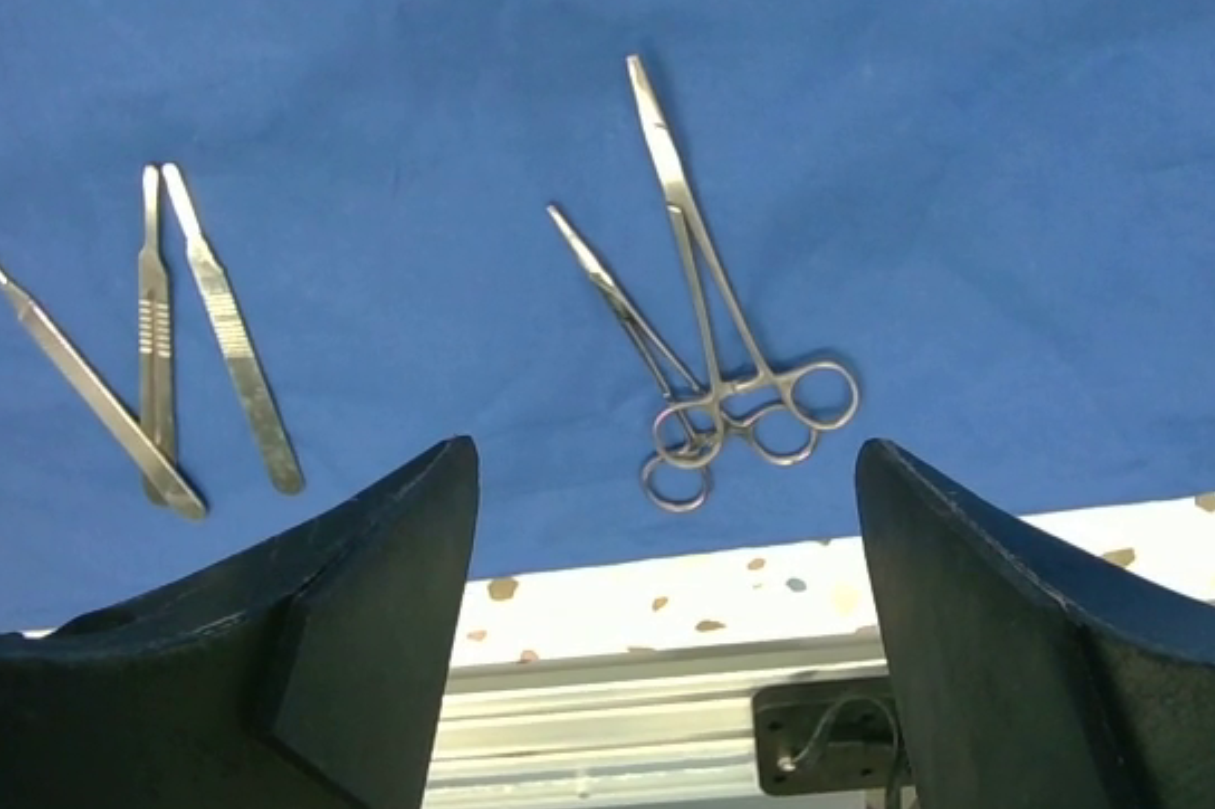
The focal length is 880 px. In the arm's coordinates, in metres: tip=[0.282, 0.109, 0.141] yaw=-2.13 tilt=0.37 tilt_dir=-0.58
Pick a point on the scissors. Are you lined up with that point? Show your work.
Scissors: at (704, 412)
Where the gripper would land: (666, 210)
Offset right in the image: about 0.012 m
Offset up in the image: about -0.074 m
Image right, in the arm's axes = (cos(yaw), sin(yaw)) = (cos(-2.13), sin(-2.13)) = (-0.531, -0.848)
Image up, in the arm's axes = (-sin(yaw), cos(yaw)) = (0.848, -0.531)
Move = offset right * image right + offset up * image up = 0.012 * (-0.531, -0.848) + (-0.074) * (0.848, -0.531) = (-0.069, 0.029) m
Target = tip + move = (0.282, 0.109) + (-0.069, 0.029) = (0.213, 0.138) m
Length of the move = sqrt((-0.069)^2 + 0.029^2) = 0.075 m
Lined up (within 0.02 m)? 0.075 >= 0.02, so no
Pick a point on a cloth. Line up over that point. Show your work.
Cloth: at (997, 65)
Where the gripper would land: (666, 210)
Offset right in the image: about 0.089 m
Offset up in the image: about 0.042 m
Image right, in the arm's axes = (cos(yaw), sin(yaw)) = (cos(-2.13), sin(-2.13)) = (-0.531, -0.848)
Image up, in the arm's axes = (-sin(yaw), cos(yaw)) = (0.848, -0.531)
Move = offset right * image right + offset up * image up = 0.089 * (-0.531, -0.848) + 0.042 * (0.848, -0.531) = (-0.012, -0.098) m
Target = tip + move = (0.282, 0.109) + (-0.012, -0.098) = (0.270, 0.011) m
Length of the move = sqrt((-0.012)^2 + (-0.098)^2) = 0.099 m
Lined up before the move (within 0.02 m)? 0.099 >= 0.02, so no
